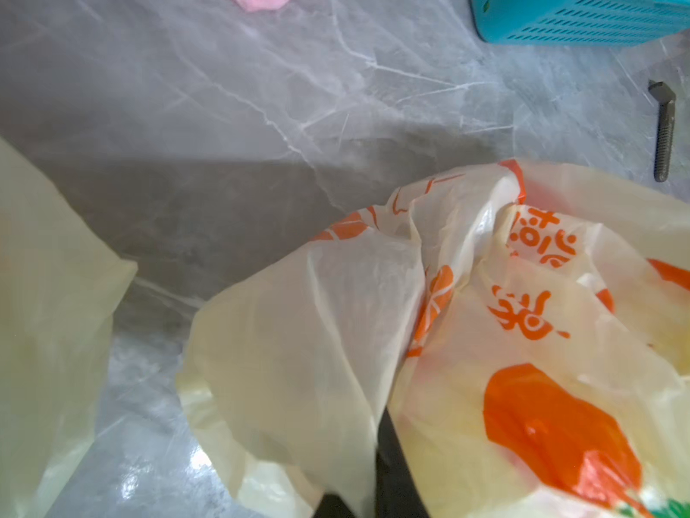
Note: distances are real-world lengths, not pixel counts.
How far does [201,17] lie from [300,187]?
104 millimetres

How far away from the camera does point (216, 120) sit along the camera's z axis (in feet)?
0.57

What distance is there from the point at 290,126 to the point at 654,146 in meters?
0.49

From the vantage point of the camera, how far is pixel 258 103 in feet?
0.60

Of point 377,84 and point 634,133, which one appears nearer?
point 377,84

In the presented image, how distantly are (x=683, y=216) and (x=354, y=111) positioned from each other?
0.20m

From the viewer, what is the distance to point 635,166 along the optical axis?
1.127ft

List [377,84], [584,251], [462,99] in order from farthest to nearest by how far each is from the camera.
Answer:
[462,99], [377,84], [584,251]

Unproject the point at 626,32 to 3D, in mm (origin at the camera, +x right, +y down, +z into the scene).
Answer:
(291, -219, 273)

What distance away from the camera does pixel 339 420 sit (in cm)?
7.6

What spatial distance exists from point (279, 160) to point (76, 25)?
4.30 inches

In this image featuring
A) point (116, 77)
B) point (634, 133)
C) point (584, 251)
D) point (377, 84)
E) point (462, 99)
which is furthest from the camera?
point (634, 133)

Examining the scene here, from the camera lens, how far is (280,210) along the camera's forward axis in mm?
186

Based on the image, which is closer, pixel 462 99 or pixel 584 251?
pixel 584 251

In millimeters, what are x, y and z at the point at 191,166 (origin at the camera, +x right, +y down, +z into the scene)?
(-85, -49, 170)

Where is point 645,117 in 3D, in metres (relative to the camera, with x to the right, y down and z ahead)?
(0.404, -0.178, 0.356)

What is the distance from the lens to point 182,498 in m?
0.17

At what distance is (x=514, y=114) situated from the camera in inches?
10.38

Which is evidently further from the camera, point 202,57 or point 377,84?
point 377,84

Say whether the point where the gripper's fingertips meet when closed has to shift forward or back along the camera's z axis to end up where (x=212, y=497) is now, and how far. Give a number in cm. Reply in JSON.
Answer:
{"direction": "forward", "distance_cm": 7.5}

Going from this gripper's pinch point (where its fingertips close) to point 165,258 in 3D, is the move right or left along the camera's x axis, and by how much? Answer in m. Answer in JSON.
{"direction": "left", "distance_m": 0.104}

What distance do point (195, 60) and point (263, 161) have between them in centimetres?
6.2

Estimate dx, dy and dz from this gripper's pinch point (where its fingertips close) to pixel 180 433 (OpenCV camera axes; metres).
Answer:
(-0.096, 0.039, 0.070)

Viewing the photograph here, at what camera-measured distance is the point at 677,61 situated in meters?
0.39

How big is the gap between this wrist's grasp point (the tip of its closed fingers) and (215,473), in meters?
0.13

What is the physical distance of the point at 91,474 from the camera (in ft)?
0.50

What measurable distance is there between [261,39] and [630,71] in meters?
0.46
